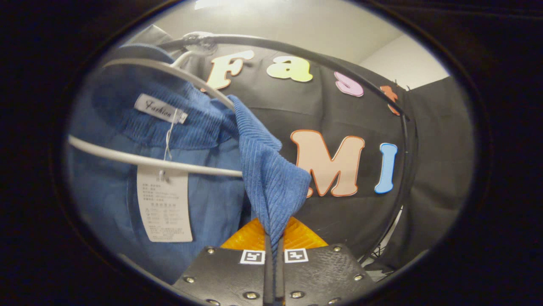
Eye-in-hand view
Question: Not the pixel distance, the real one: how far is the spot at pixel [290, 139] from the spot at pixel [324, 141]?
Answer: 5.2 inches

Question: What's the depth to the spot at pixel [324, 141]?
Answer: 19.3 inches

Question: What's the camera depth reading for the spot at pixel [259, 212]?
Answer: 4.4 inches

Question: What's the camera's distance to the spot at pixel [318, 147]?
Answer: 19.1 inches

